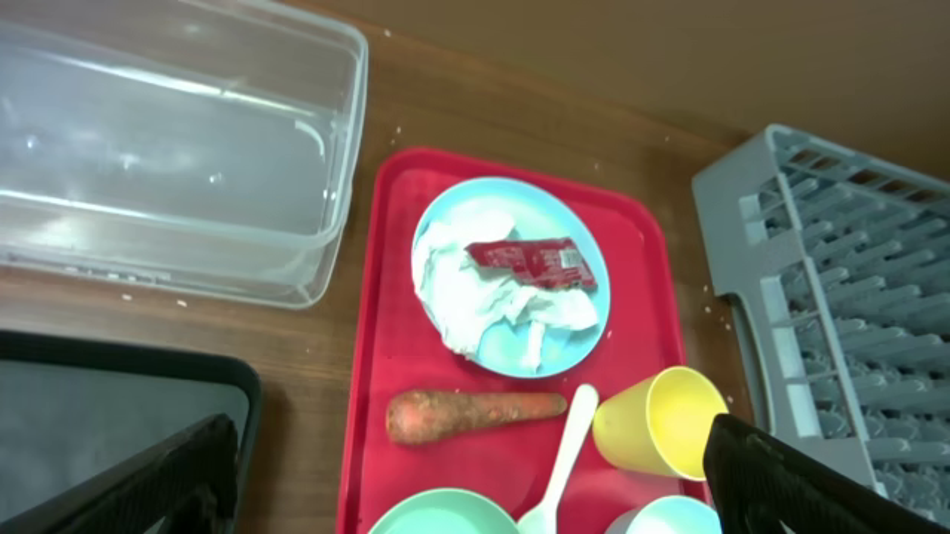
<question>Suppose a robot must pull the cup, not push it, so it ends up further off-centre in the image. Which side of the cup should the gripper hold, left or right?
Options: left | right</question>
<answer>right</answer>
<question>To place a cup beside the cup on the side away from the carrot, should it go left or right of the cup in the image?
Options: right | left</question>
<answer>right</answer>
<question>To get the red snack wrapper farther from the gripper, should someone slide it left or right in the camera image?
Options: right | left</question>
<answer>right</answer>
